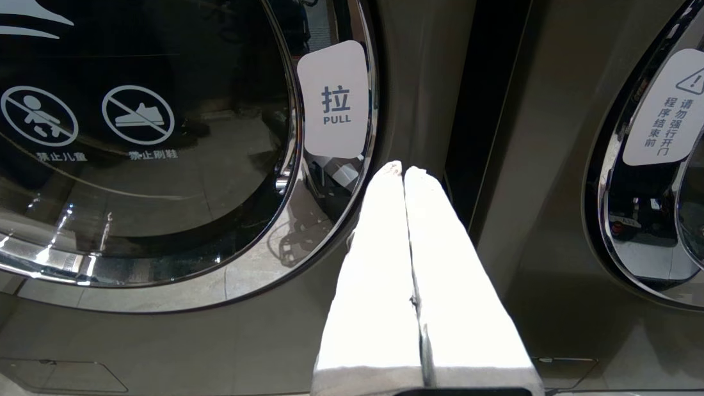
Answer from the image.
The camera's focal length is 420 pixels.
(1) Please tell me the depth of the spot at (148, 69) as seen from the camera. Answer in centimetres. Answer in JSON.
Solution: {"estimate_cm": 31.8}
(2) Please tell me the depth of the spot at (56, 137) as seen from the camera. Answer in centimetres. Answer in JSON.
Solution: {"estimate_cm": 35.4}
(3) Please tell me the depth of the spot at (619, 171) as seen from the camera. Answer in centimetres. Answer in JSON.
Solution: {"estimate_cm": 36.1}
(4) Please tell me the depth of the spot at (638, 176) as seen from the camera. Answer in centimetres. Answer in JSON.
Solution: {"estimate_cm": 36.1}
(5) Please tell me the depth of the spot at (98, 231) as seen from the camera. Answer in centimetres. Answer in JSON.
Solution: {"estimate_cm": 43.7}
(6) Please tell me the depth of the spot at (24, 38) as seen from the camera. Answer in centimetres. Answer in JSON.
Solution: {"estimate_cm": 30.2}
